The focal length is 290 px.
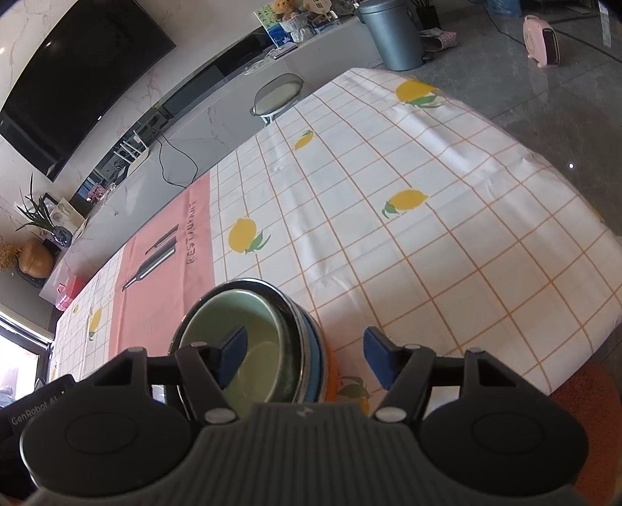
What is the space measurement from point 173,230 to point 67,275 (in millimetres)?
1944

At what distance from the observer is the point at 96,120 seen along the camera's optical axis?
117.8 centimetres

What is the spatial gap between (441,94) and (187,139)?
1342 millimetres

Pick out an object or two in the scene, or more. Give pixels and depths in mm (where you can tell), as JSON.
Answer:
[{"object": "table", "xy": [428, 234], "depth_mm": 248}, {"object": "green bowl", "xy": [252, 330]}]

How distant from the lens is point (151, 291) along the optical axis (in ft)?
1.398

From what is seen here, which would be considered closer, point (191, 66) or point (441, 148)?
point (441, 148)

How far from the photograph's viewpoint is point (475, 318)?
0.629 ft

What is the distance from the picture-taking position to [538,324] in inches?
6.37

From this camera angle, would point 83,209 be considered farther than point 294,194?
Yes

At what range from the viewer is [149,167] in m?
1.373

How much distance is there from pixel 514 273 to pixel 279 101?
3.937 ft

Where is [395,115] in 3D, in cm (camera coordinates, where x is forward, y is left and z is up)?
(35.4, -12.3, 20.3)

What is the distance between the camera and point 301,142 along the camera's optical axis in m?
0.428

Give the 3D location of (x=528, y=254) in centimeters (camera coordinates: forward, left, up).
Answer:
(19.0, -18.3, 0.7)

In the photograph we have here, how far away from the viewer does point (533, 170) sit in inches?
8.43

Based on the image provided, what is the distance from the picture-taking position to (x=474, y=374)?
0.068 metres

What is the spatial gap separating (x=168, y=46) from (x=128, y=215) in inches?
40.09

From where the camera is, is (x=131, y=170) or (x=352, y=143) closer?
(x=352, y=143)
